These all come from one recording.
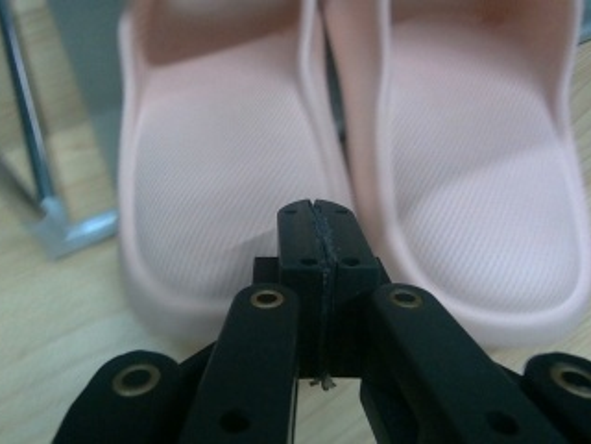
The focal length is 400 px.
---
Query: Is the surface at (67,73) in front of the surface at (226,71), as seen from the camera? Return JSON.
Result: {"result": false}
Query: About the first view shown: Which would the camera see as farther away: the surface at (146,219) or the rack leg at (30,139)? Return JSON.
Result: {"result": "rack leg at (30,139)"}
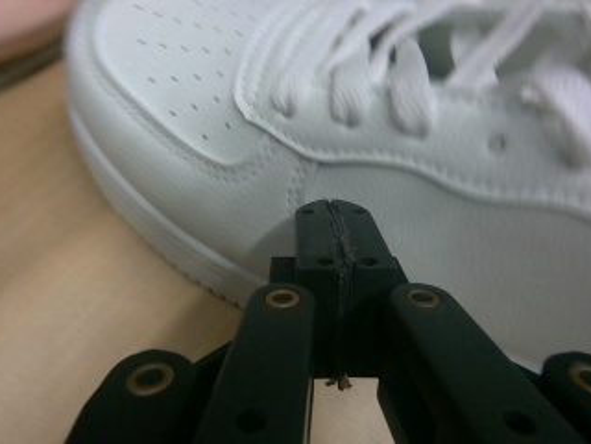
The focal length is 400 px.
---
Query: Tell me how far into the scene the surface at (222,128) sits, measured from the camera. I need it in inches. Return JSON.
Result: {"result_in": 5.0}
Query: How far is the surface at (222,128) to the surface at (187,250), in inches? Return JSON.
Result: {"result_in": 1.6}
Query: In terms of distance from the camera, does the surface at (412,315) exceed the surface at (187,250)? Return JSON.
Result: {"result": false}
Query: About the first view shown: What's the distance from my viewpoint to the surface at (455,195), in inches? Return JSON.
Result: {"result_in": 6.3}
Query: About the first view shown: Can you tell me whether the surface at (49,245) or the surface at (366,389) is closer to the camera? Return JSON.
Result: {"result": "surface at (366,389)"}
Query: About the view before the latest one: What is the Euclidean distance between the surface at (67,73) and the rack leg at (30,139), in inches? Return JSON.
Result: {"result_in": 2.4}
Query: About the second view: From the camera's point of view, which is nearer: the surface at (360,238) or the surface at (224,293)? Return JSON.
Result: {"result": "surface at (360,238)"}
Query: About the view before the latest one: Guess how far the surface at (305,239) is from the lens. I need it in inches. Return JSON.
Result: {"result_in": 3.6}
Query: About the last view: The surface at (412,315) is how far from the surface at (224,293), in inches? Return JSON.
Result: {"result_in": 3.3}
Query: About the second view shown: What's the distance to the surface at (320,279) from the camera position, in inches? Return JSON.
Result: {"result_in": 3.1}
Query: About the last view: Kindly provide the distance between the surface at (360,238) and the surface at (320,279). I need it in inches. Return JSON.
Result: {"result_in": 0.7}
